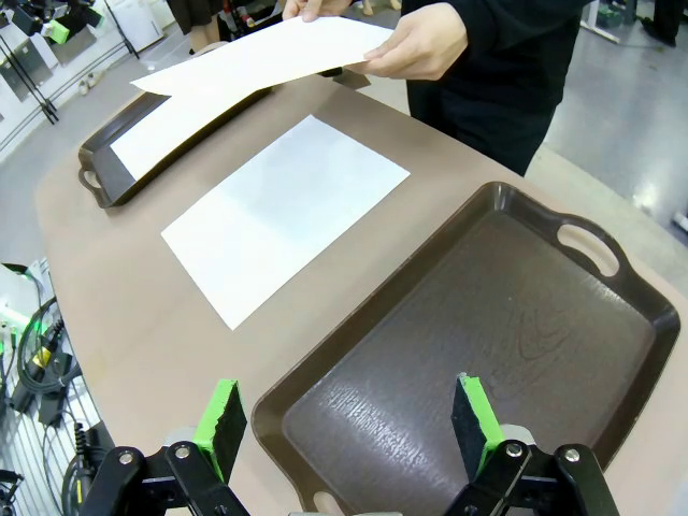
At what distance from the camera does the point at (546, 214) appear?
about 15 inches
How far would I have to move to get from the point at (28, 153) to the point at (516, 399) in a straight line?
about 167 inches
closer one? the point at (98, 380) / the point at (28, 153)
the point at (98, 380)
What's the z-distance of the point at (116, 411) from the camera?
about 15 inches
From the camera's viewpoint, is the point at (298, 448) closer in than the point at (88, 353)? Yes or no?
yes
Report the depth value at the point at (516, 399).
about 13 inches
